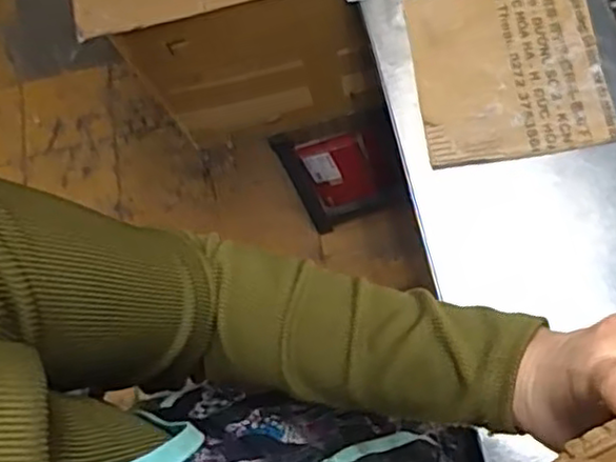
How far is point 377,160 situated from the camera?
1.409m

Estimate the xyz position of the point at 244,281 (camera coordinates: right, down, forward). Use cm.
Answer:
(-3.0, 2.7, 38.1)

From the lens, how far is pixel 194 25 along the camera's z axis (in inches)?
35.75

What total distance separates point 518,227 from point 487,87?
13.9cm

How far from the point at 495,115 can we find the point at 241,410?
0.369 m

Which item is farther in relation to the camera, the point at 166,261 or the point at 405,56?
the point at 405,56

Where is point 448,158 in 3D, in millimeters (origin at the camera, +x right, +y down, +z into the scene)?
(129, -66, 631)

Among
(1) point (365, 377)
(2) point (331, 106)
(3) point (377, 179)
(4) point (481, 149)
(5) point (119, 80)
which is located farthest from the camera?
(5) point (119, 80)

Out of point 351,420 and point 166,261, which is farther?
point 351,420

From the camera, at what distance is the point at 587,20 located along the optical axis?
0.658 metres

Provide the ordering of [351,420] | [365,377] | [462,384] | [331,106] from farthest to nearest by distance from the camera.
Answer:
[331,106] > [351,420] > [365,377] > [462,384]

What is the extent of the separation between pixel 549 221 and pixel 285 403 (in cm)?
30.0

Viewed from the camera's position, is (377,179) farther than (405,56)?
Yes

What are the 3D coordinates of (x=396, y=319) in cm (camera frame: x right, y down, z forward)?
(4.5, 4.3, 34.2)

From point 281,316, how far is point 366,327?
0.050 metres

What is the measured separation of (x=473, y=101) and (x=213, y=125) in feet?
1.808

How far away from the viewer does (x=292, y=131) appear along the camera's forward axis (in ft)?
3.812

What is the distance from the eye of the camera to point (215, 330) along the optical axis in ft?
1.242

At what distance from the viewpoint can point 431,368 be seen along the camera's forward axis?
1.053 feet

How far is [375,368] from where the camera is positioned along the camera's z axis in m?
0.338

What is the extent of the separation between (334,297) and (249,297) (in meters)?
0.044

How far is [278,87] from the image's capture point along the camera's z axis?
1040mm

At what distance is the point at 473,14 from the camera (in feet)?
2.262
